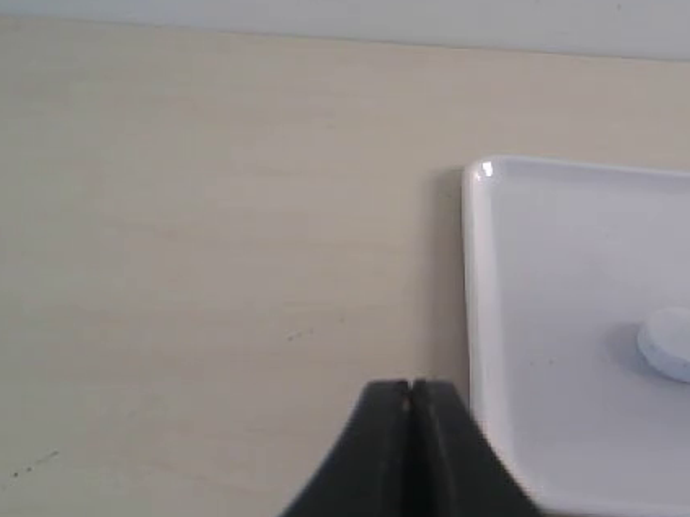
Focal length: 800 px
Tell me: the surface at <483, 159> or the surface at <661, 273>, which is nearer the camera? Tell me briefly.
The surface at <661, 273> is nearer.
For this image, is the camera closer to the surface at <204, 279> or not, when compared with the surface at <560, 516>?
Nope.
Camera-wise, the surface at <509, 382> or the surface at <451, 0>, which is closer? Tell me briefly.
The surface at <509, 382> is nearer the lens.
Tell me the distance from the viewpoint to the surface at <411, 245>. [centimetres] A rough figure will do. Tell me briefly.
The depth is 42 centimetres.
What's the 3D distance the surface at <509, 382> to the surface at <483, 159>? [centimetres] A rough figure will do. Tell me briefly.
approx 17 centimetres
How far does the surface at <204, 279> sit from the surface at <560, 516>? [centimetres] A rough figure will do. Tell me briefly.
The distance is about 20 centimetres.
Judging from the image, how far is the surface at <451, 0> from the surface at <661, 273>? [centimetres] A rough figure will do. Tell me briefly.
About 31 centimetres, straight-line.
